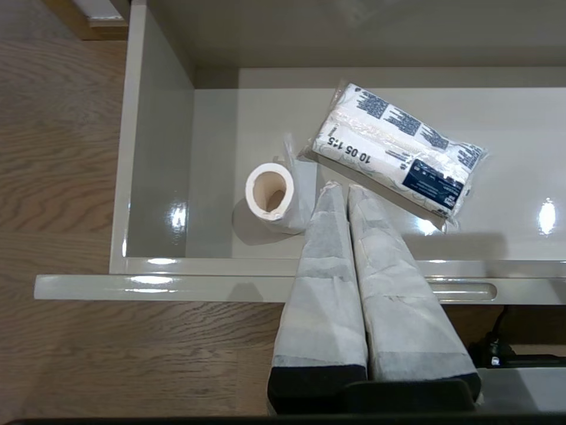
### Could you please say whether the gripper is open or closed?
The gripper looks closed, with its fingertips almost touching.

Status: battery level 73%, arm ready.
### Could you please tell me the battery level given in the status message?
The battery level is 73%.

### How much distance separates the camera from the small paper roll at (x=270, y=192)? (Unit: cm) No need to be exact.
44

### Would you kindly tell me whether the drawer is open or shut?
It is open.

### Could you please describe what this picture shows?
A gripper with white-wrapped fingers reaches over a pale, glossy drawer holding a white roll and a white plastic pack with dark blue printing, with a wood-look floor below.

